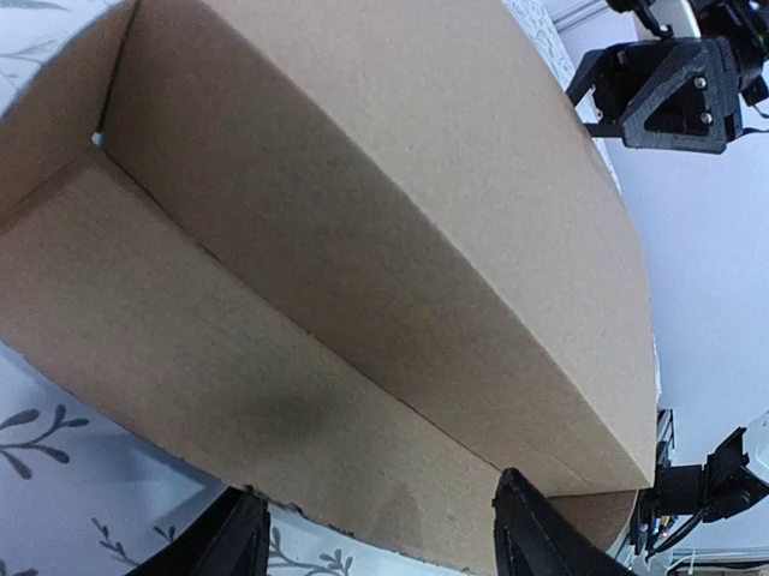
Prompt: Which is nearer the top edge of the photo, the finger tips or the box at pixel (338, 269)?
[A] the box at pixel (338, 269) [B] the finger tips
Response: A

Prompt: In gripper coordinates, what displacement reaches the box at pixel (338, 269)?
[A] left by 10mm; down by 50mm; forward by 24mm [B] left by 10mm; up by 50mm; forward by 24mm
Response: B

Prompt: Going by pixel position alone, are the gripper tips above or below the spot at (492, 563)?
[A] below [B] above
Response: B

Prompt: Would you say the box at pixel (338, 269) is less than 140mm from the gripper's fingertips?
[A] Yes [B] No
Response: A

